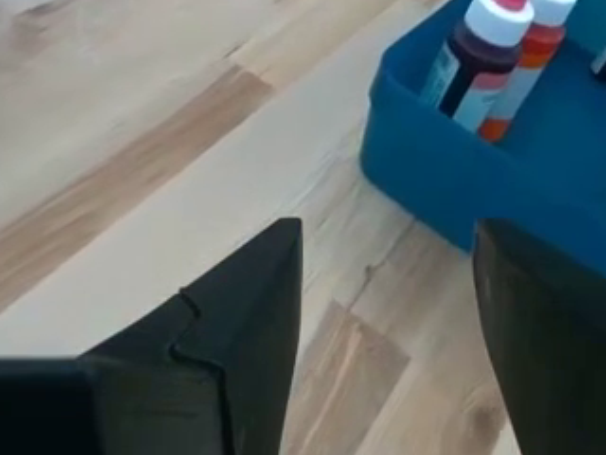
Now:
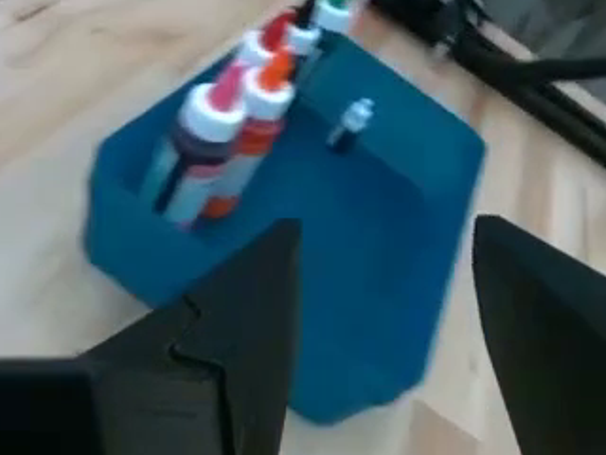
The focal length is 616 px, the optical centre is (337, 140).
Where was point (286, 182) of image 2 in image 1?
[553, 111]
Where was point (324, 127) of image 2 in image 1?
[587, 53]
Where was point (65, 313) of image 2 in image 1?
[353, 230]
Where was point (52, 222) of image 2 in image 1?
[329, 145]
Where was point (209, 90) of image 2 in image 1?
out of view
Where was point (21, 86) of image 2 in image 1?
[285, 21]
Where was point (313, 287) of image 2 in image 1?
[599, 218]
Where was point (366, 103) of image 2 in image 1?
out of view
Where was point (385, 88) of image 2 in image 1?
out of view
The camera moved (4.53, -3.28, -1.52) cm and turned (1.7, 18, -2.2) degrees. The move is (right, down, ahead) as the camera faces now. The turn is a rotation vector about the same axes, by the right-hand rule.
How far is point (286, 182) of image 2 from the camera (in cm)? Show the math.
Same point in image 1: (553, 111)
Lens distortion: small
Without the rotation = (553, 111) rotated by (-1.7, -18, 2.2) degrees = (352, 135)
Parallax in x = 352 − 286 = 66 px
Pixels from centre = 352 − 337 = 15 px
Depth = (focal length × move right − pixels from centre × move ahead) ÷ parallax = (616 × 4.53 − 15 × (-1.52)) ÷ 66 = (2790.48 − (-22.8)) ÷ 66 = 2813.28 ÷ 66 = 42.6 cm
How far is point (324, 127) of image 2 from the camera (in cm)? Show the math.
Same point in image 1: (587, 53)
Lens distortion: small
Without the rotation = (587, 53) rotated by (-1.7, -18, 2.2) degrees = (383, 83)
Parallax in x = 383 − 324 = 59 px
Pixels from centre = 383 − 337 = 46 px
Depth = (focal length × move right − pixels from centre × move ahead) ÷ parallax = (616 × 4.53 − 46 × (-1.52)) ÷ 59 = (2790.48 − (-69.92)) ÷ 59 = 2860.4 ÷ 59 = 48.5 cm
